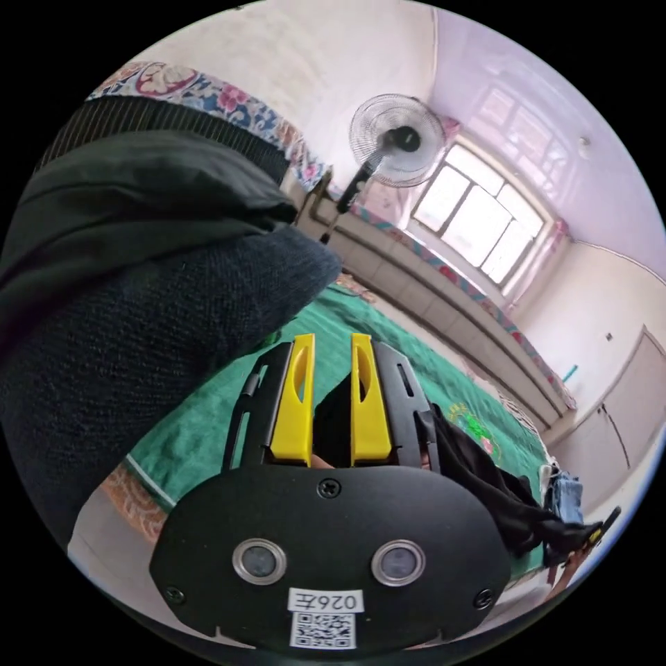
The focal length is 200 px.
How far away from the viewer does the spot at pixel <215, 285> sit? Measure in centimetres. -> About 15.7 centimetres.
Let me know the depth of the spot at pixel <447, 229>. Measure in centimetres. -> About 320.2 centimetres.
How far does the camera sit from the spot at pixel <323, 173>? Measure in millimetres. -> About 1263 millimetres.
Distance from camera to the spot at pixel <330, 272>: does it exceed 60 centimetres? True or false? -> False.
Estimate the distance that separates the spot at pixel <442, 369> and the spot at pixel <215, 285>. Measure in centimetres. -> About 95.6 centimetres.
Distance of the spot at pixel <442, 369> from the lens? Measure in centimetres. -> About 85.2 centimetres.
